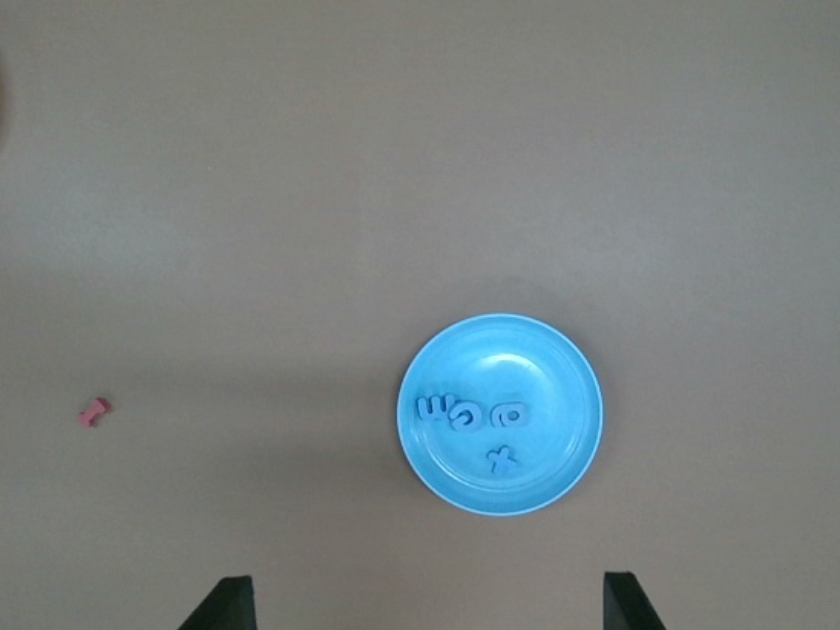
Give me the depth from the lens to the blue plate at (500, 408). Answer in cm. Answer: 59
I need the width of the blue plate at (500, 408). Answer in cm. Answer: 20
